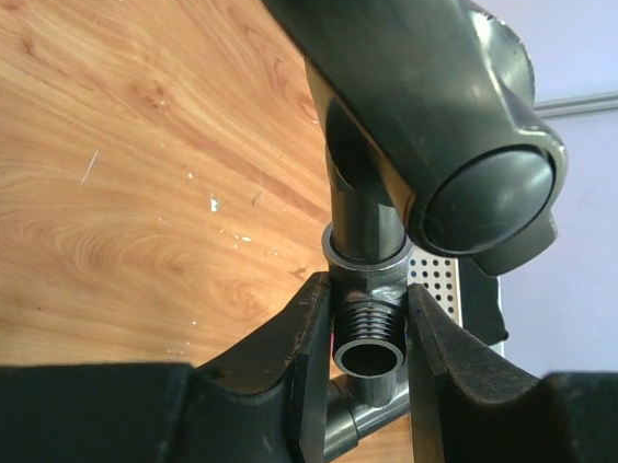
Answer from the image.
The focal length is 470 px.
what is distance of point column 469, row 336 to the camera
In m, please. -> 0.095
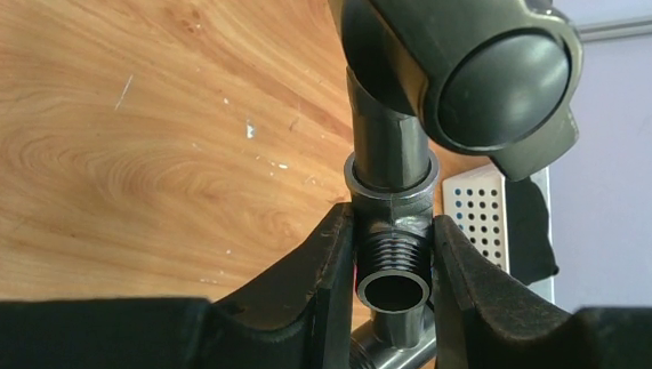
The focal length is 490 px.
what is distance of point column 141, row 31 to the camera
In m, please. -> 0.299
